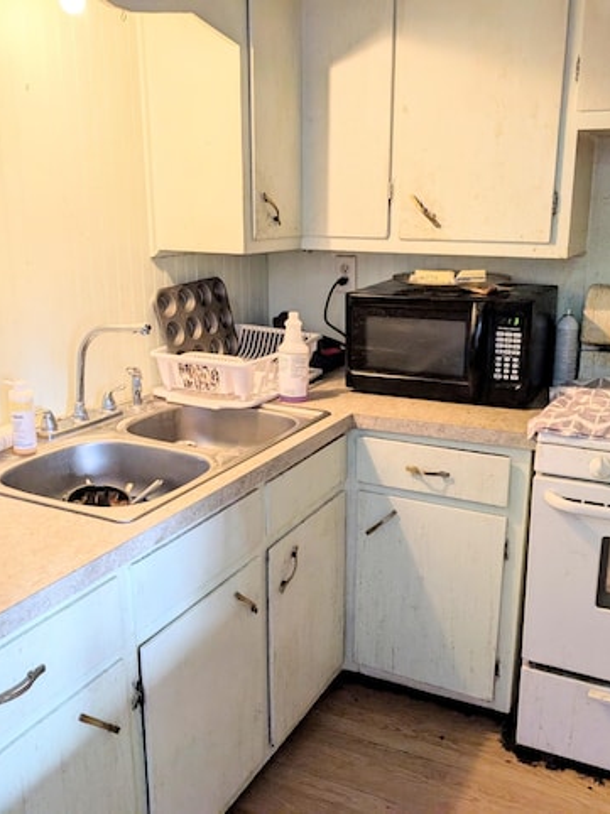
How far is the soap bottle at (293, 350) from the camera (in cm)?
210.4
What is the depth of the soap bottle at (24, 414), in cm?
169.5
